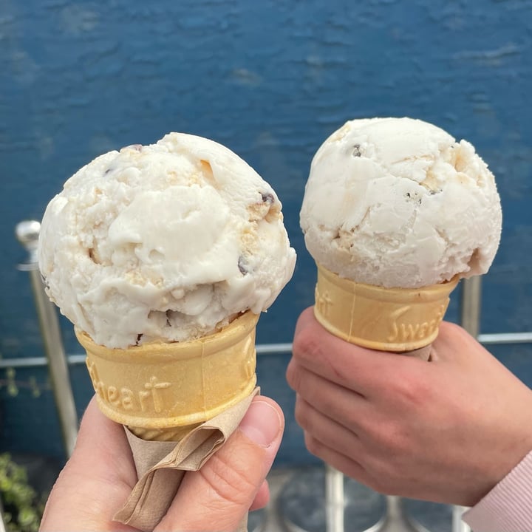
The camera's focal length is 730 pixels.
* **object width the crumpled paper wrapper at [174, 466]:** 0.057 m.
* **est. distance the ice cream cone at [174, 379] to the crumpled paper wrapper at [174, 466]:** 0.024 m.
